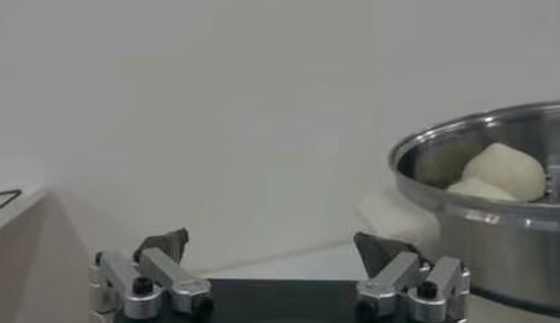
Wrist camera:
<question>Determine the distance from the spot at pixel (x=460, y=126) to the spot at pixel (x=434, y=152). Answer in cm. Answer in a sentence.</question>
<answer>The segment joining the spot at pixel (x=460, y=126) and the spot at pixel (x=434, y=152) has a length of 4.6 centimetres.</answer>
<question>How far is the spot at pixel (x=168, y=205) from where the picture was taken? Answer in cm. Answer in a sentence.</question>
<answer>The camera is separated from the spot at pixel (x=168, y=205) by 70.6 centimetres.</answer>
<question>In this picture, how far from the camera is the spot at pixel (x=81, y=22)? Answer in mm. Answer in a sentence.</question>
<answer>In this image, the depth of the spot at pixel (x=81, y=22) is roughly 626 millimetres.</answer>
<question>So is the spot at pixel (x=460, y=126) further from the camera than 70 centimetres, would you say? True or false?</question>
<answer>false</answer>
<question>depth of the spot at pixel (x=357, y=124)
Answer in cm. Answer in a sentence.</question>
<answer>The camera sees the spot at pixel (x=357, y=124) at a depth of 69.2 centimetres.</answer>
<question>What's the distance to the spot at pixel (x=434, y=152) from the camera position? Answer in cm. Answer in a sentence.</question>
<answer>Looking through the camera, the spot at pixel (x=434, y=152) is about 47.4 centimetres away.</answer>
